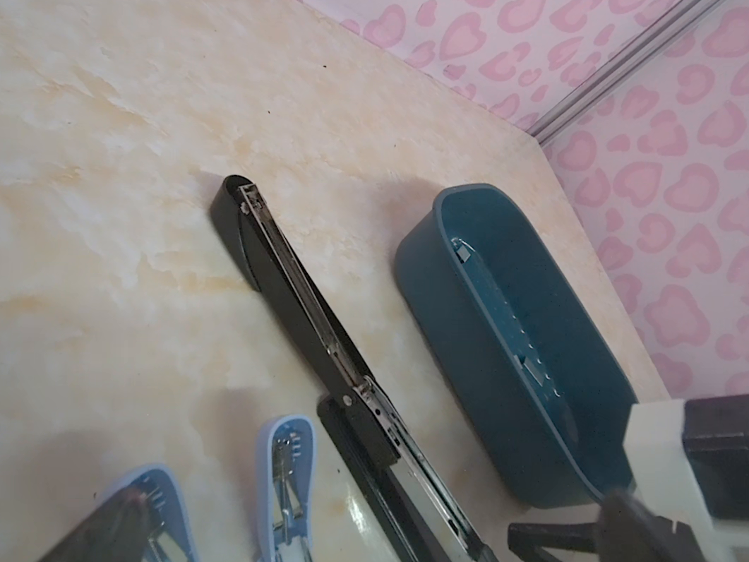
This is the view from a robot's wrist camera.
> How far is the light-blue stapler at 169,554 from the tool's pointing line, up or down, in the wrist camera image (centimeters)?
Estimate: 9.3 cm down.
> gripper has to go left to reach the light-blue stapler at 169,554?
Yes
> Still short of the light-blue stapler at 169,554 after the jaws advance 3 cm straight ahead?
Yes
